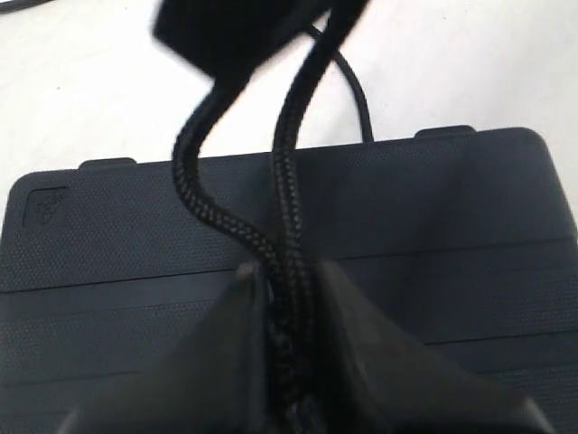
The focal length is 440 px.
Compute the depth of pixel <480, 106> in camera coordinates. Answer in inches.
Depth: 11.7 inches.
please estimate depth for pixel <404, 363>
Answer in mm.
It's about 68 millimeters away.
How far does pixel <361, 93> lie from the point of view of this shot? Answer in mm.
Estimated at 304 millimeters.
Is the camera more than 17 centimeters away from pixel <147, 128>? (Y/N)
Y
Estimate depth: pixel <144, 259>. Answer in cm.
About 16.7 centimeters.
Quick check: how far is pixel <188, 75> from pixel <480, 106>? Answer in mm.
Around 201 millimeters.
